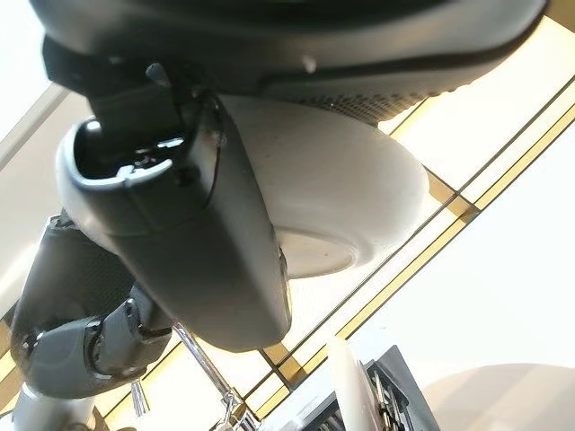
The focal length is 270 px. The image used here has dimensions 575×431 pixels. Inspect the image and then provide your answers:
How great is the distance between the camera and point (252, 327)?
0.289ft

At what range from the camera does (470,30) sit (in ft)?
0.168

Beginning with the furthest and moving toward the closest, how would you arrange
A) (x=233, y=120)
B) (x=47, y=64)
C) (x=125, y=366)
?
1. (x=125, y=366)
2. (x=233, y=120)
3. (x=47, y=64)

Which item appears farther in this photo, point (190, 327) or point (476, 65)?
point (190, 327)

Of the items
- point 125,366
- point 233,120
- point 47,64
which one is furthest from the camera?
point 125,366

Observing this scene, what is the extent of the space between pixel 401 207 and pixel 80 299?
0.157 meters

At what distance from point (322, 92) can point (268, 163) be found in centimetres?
2.4

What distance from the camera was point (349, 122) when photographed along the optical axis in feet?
0.262

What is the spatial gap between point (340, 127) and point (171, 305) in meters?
0.069

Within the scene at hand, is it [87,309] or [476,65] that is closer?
[476,65]

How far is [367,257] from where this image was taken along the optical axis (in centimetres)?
11.0

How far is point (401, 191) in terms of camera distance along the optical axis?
3.96 inches

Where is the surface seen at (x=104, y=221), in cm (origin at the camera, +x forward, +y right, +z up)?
(5.5, -3.7, 0.1)

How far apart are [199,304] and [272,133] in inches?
1.99

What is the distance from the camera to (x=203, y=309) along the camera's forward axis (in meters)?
0.076

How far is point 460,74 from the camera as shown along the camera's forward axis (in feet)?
0.197

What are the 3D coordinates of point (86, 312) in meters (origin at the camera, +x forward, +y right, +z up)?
(0.138, -0.101, -0.044)

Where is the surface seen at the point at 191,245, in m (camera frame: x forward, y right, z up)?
(0.062, -0.022, -0.005)

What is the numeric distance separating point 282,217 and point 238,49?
4.9 centimetres

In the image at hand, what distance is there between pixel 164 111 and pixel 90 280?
12.4cm

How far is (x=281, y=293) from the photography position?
0.300 feet

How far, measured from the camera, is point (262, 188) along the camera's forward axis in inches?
3.24

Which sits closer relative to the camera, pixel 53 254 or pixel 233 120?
pixel 233 120
